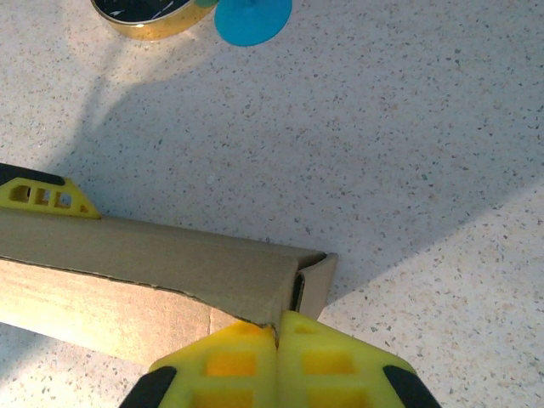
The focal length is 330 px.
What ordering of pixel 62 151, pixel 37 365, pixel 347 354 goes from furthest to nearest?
pixel 62 151 > pixel 37 365 > pixel 347 354

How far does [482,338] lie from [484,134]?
14.0 centimetres

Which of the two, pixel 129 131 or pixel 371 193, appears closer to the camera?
pixel 371 193

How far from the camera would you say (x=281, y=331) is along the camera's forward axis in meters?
0.08

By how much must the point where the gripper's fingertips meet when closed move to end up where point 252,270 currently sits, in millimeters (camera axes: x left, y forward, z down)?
(7, 5, -16)

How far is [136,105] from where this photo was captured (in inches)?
12.42

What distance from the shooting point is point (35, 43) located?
1.210 ft

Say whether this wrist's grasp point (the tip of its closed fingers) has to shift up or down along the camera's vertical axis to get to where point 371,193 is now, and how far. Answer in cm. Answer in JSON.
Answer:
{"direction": "up", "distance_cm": 4.5}

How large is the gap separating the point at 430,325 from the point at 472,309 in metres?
0.03

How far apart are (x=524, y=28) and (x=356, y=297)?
0.779 feet

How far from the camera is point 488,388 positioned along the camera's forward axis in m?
0.20

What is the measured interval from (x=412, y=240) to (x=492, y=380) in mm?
96

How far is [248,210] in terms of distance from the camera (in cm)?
26.5

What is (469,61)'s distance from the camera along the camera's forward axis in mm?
252

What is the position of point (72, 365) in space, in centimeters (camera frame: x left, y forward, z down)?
(16.4, 26.9, 12.9)

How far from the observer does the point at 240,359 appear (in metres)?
0.07

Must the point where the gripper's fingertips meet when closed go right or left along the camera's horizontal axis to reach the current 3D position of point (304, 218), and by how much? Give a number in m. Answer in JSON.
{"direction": "right", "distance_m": 0.022}

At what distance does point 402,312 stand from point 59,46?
0.43 meters

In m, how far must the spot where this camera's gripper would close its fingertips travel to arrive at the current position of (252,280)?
0.02

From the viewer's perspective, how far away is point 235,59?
0.990 feet

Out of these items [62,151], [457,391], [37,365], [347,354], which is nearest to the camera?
[347,354]

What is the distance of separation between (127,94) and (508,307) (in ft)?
1.17

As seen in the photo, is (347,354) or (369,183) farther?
(369,183)

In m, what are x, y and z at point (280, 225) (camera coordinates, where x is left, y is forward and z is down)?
(-0.006, 0.256, 0.014)

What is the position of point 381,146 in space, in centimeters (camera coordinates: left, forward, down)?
(-8.2, 25.3, -4.6)

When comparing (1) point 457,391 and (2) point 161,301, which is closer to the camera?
(2) point 161,301

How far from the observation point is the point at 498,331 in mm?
208
